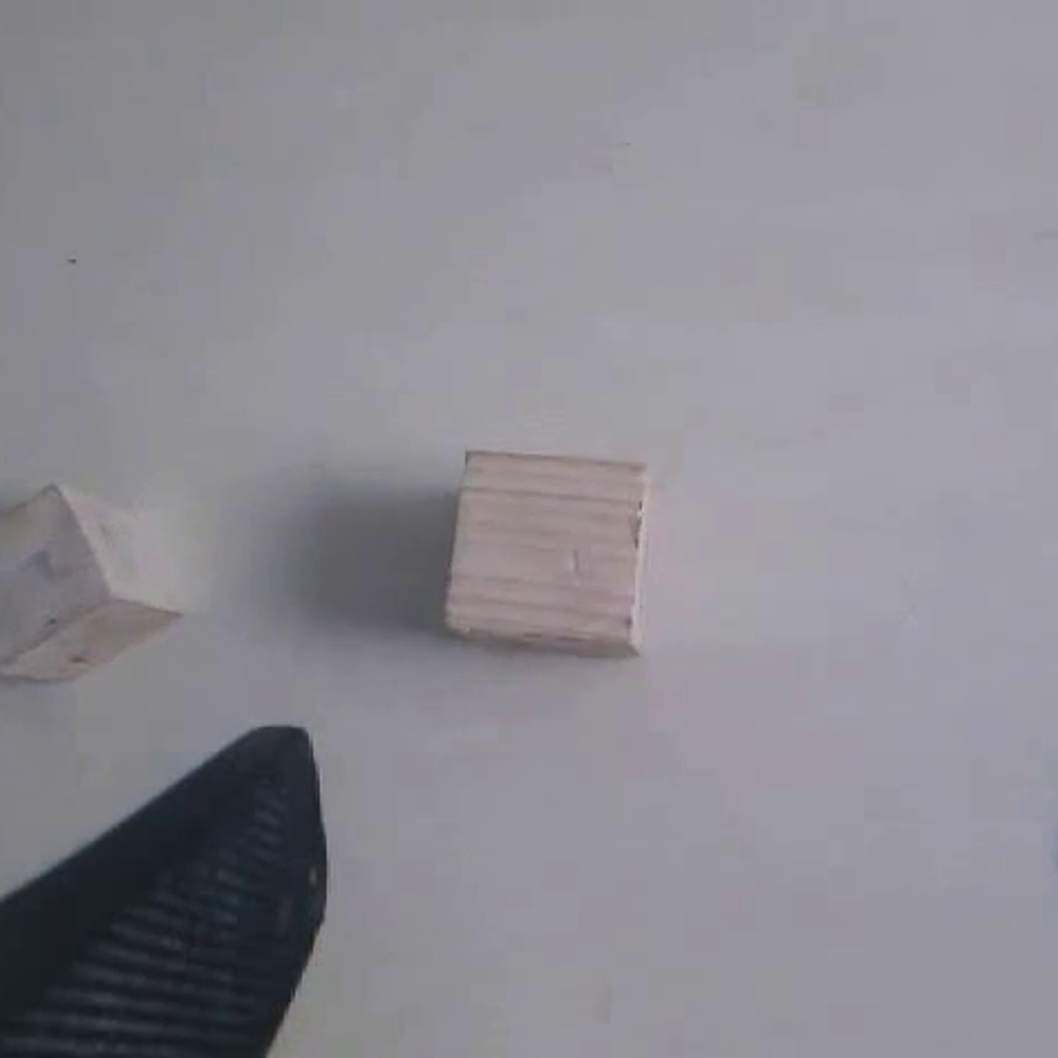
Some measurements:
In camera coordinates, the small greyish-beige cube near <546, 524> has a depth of 29 centimetres.
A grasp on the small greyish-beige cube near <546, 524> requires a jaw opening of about 5 centimetres.
